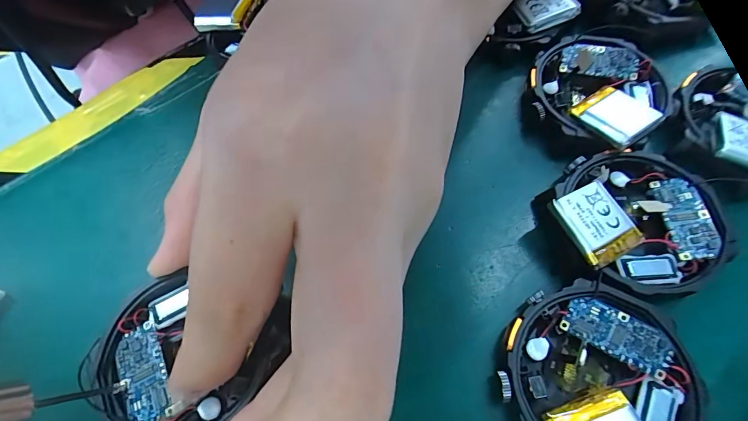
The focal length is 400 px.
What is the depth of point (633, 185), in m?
0.12
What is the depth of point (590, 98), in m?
0.14
